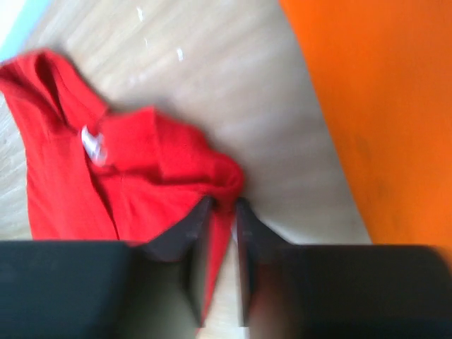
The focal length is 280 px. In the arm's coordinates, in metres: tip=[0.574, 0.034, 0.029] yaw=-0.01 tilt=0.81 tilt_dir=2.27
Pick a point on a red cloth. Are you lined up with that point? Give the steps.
Red cloth: pixel (162, 167)
Going straight down, the gripper lands at: (221, 202)
Gap right in the picture ≈ -0.040 m
Gap up in the picture ≈ 0.015 m
Picture right, in the arm's axes = (cos(yaw), sin(yaw)) = (cos(-0.01), sin(-0.01)) = (1.000, -0.010)
Picture up, in the arm's axes = (-sin(yaw), cos(yaw)) = (0.010, 1.000)
Move = gap right × picture right + gap up × picture up = -0.040 × (1.000, -0.010) + 0.015 × (0.010, 1.000) = (-0.040, 0.015) m
New position = tip + move = (0.574, 0.034) + (-0.040, 0.015) = (0.534, 0.049) m
Length of the move = √((-0.040)² + 0.015²) = 0.043 m
Lined up (within 0.02 m)? 0.043 ≥ 0.02, so no
